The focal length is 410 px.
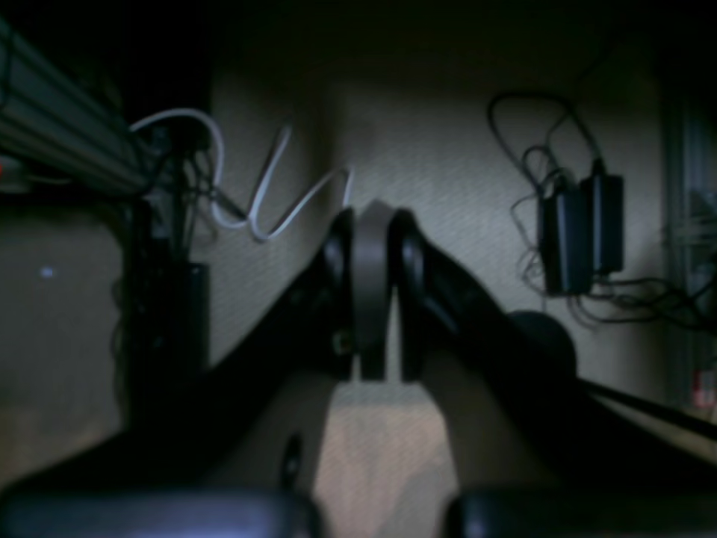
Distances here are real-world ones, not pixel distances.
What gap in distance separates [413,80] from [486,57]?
12.0 centimetres

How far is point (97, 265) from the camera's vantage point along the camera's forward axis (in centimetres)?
58.6

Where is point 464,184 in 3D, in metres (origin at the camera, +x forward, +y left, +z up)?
(0.599, -0.159, 0.125)

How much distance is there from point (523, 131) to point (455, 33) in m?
0.174

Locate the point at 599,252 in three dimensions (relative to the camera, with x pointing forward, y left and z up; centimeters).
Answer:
(61.0, -37.5, 2.6)

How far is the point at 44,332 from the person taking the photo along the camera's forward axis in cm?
57.7

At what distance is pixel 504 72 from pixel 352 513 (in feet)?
2.324

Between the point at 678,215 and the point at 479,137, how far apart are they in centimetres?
35.5

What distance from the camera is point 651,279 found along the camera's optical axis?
2.100ft

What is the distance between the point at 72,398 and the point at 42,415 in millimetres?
41

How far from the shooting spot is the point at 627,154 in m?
0.626

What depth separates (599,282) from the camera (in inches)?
24.85

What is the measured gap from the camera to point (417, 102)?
0.584 m

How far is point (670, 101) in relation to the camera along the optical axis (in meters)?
0.638

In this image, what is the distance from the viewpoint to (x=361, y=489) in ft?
2.073

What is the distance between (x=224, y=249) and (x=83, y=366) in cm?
24.8

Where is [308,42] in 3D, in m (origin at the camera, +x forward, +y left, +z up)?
(0.561, 0.067, 0.308)

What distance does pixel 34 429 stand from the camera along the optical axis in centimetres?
57.5
